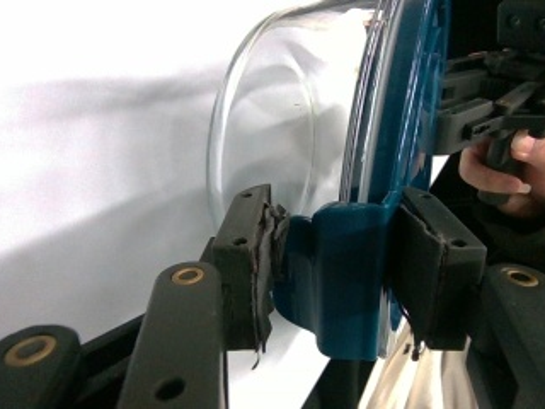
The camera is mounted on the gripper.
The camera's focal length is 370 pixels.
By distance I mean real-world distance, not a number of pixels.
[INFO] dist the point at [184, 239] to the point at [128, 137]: 55mm.
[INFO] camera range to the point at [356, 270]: 95mm.
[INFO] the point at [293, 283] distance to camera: 116mm.
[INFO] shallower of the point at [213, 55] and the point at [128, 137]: The point at [128, 137].
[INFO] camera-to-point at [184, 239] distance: 177mm.
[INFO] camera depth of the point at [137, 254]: 159mm.
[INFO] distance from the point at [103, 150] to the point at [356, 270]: 127mm.
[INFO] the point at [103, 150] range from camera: 168mm.
